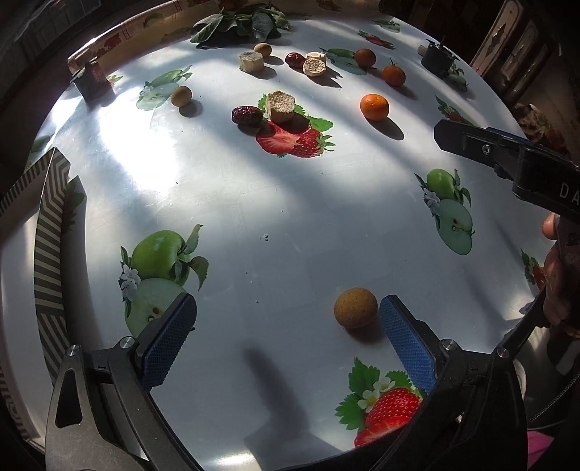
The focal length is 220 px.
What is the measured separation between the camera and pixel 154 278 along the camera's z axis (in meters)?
0.140

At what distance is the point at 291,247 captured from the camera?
15.4cm

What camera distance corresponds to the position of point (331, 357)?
0.132m

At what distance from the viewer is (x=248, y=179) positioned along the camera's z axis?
0.169m

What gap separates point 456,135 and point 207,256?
6.85 inches

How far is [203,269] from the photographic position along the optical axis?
0.145 m

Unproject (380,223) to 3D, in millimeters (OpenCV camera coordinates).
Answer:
(72, -11, 164)

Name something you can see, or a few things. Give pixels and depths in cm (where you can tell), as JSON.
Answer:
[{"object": "small round tan fruit", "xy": [355, 307], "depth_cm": 13.2}, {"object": "striped-edged tray", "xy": [51, 232]}]

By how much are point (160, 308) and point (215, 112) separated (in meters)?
0.187

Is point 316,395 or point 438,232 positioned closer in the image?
point 316,395

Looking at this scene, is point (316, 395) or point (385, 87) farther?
point (385, 87)

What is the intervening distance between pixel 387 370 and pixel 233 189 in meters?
0.179

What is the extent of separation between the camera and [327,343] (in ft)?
0.441

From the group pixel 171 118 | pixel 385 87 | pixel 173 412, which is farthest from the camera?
pixel 385 87

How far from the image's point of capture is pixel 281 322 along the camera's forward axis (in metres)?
0.138

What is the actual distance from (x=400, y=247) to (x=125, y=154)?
0.272 meters

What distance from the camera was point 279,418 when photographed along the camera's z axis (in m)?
0.115

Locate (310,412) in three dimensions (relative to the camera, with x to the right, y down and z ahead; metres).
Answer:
(0.016, 0.121, 0.118)
